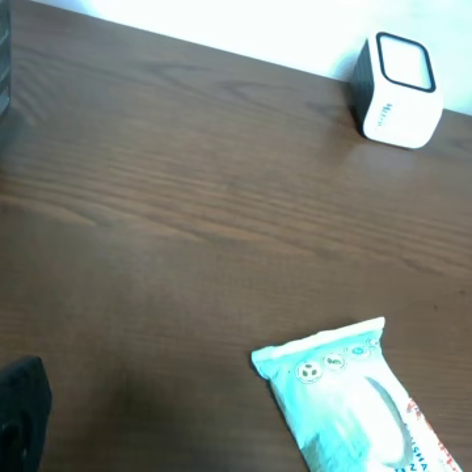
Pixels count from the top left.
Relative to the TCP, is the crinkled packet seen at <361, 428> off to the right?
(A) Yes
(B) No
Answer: (A) Yes
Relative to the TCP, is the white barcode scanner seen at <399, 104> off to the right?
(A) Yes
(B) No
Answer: (A) Yes
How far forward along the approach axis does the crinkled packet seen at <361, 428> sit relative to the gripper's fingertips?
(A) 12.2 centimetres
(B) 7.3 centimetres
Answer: (B) 7.3 centimetres
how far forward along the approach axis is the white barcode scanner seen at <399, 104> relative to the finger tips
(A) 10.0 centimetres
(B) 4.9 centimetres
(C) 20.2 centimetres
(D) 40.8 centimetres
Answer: (D) 40.8 centimetres
